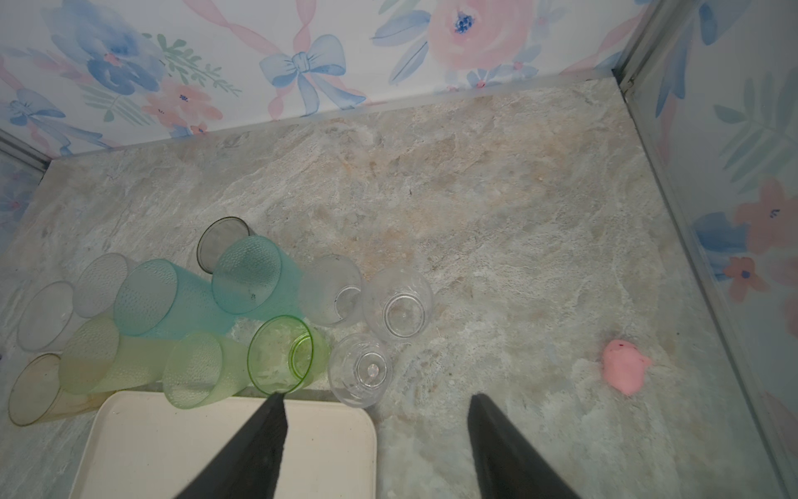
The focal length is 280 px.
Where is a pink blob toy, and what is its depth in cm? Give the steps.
Location: (624, 365)
Edge pixels: (611, 385), (636, 347)
Apparent size = sqrt((636 - 611)^2 + (385 - 347)^2) = 45 px
Real size: about 4.3 cm
Depth = focal length * real size / apparent size = 280 * 4.3 / 45 = 26.8 cm
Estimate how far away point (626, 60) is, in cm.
42.7
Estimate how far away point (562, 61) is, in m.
0.45
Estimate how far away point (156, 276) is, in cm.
31.3
